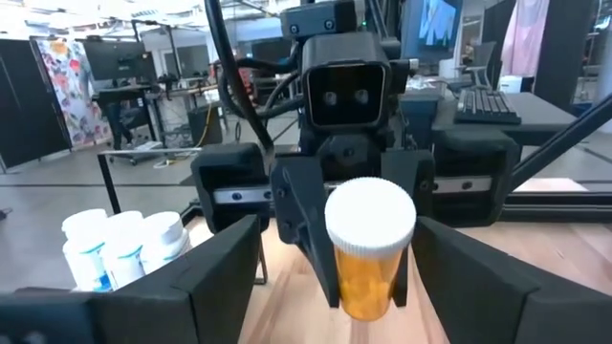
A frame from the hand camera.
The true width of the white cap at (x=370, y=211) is 2.6 cm.
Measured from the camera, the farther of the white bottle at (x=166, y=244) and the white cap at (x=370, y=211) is the white bottle.
